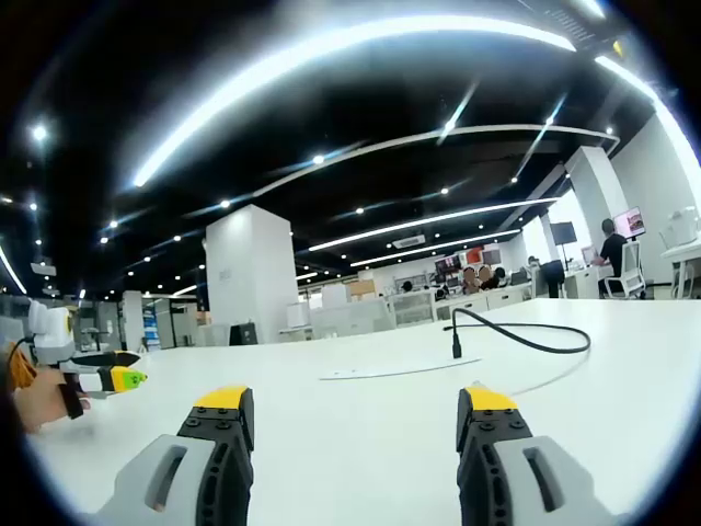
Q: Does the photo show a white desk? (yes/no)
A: Yes
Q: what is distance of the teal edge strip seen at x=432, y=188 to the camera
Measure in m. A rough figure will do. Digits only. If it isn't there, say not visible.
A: not visible
